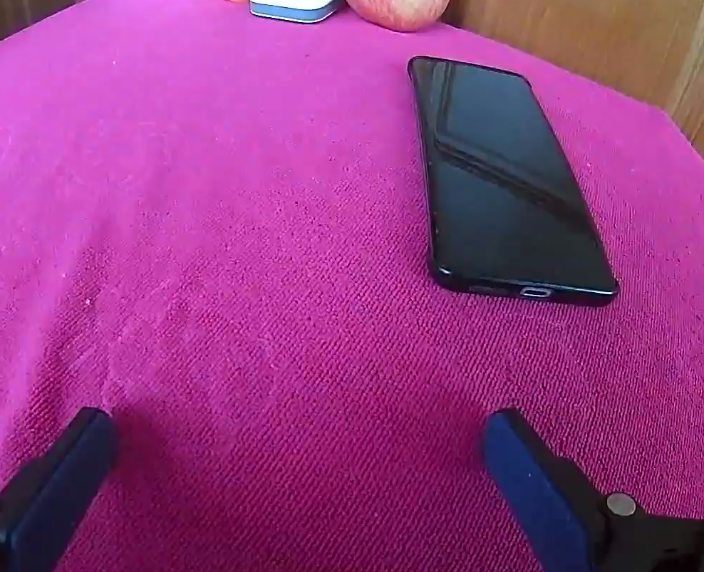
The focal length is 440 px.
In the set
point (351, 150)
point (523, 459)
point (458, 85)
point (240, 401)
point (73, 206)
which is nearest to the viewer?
point (523, 459)

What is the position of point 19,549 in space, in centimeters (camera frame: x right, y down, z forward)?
(-6.1, 5.1, 5.4)

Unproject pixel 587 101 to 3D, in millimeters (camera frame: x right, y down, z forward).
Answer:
(169, -126, 256)

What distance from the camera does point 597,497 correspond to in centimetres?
7.3

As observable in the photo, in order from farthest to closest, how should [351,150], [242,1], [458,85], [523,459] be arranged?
[242,1] > [458,85] > [351,150] > [523,459]

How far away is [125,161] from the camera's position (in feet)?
0.578

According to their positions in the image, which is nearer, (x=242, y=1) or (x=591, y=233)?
(x=591, y=233)

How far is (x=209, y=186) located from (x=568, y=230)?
5.96 inches

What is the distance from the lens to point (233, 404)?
12.0cm

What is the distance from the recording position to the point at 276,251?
0.511ft

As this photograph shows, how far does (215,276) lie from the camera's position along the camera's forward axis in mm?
146

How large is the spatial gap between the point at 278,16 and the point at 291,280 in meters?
0.236

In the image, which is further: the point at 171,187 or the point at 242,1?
the point at 242,1

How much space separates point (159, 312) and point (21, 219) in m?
0.090

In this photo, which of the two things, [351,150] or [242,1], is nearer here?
[351,150]

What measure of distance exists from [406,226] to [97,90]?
20.1 cm

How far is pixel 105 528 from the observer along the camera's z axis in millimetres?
92

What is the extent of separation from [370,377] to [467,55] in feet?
0.800

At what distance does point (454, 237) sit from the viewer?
0.159m

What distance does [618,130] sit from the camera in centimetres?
23.9

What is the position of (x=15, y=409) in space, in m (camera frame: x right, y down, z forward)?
(-0.105, 0.040, 0.105)

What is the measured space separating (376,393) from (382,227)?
0.068m

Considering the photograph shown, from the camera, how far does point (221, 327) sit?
13.5cm
